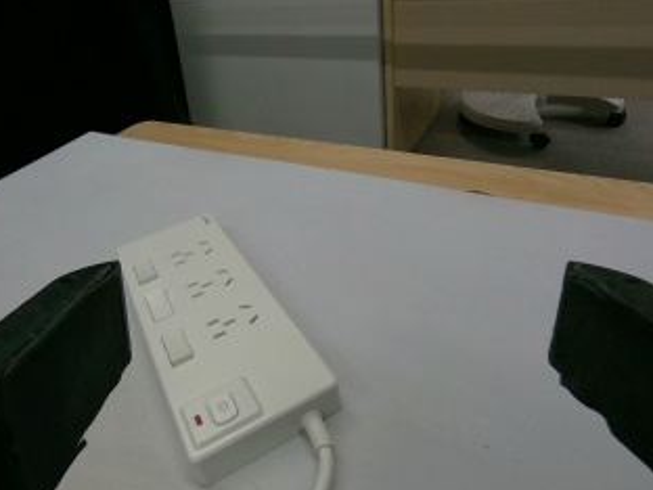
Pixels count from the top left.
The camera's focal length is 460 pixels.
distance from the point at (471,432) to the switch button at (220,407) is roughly 5.2 inches
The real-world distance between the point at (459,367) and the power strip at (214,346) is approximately 5.8 inches.
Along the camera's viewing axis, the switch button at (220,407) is 9.2 inches out.
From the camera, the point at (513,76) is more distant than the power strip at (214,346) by 43.1 inches.
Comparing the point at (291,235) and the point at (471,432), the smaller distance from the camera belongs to the point at (471,432).
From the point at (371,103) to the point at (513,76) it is 17.7 inches.
